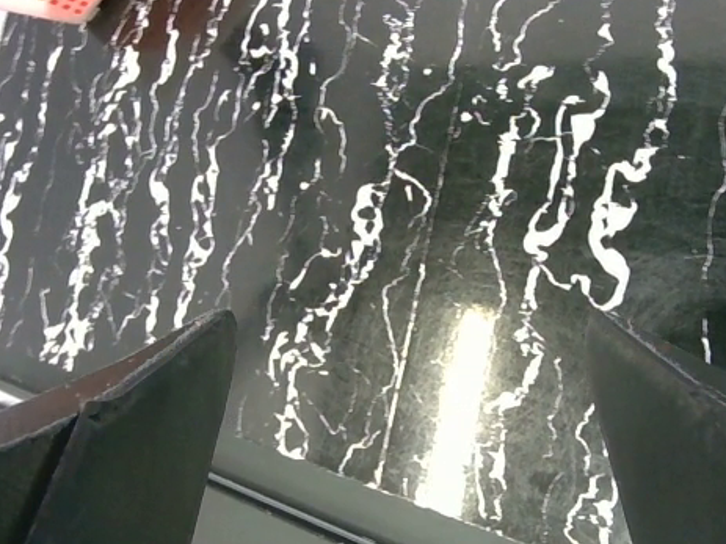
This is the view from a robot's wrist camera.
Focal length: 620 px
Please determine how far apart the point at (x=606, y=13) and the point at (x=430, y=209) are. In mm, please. ~168 millimeters.
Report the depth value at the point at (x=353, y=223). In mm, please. ~445 millimeters.
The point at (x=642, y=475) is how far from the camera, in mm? ~111 millimeters.
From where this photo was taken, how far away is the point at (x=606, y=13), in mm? ~368 millimeters.
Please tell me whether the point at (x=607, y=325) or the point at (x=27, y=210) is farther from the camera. The point at (x=27, y=210).
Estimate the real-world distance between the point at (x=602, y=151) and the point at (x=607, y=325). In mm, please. ~259 millimeters.
